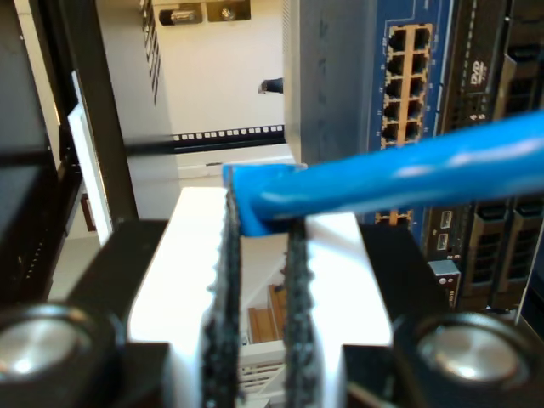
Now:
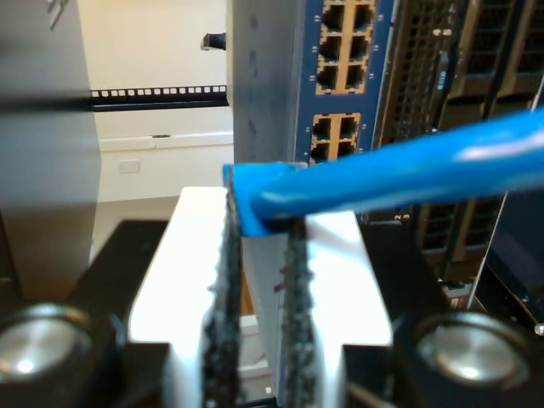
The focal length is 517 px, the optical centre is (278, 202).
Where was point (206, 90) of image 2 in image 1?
[265, 130]
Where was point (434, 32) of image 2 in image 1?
[471, 117]
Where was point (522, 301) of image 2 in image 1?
out of view
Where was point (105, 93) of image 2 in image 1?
[177, 138]
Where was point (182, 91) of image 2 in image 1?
[243, 132]
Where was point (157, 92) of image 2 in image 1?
[222, 134]
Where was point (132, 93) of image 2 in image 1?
[200, 136]
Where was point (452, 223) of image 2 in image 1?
[496, 260]
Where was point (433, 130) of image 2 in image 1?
hidden
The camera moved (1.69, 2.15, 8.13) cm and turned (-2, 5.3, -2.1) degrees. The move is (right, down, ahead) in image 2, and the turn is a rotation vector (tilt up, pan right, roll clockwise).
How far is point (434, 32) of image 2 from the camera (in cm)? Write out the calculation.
Match in image 1: (471, 117)
Lens distortion: small
With the camera's turn undone = (471, 117) rotated by (2, -5.3, 2.1) degrees = (422, 107)
Shift in y = 107 - 32 = 75 px
Pixels from centre = 107 - 202 = -95 px
Depth = (focal length × move down - pixels from centre × move ahead) / shift = (517 × 2.15 - (-95) × 8.13) / 75 = (1111.55 - (-772.35)) / 75 = 1883.9 / 75 = 25.1 cm
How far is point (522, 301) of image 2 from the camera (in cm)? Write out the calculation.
Match in image 1: out of view, so can't triangulate
Estimated depth ≈ 51.2 cm
